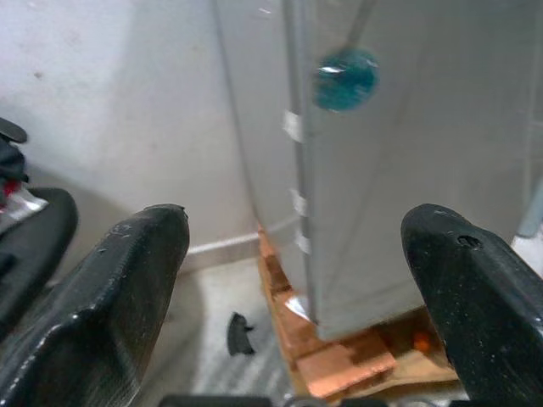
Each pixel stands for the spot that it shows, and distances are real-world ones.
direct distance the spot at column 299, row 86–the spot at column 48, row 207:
64.3 cm
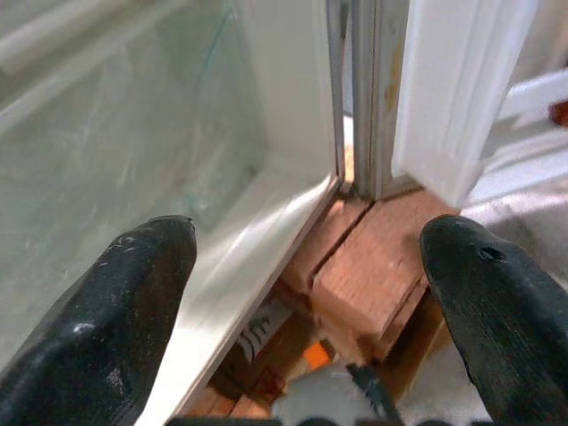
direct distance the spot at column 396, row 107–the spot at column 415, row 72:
4.6 cm
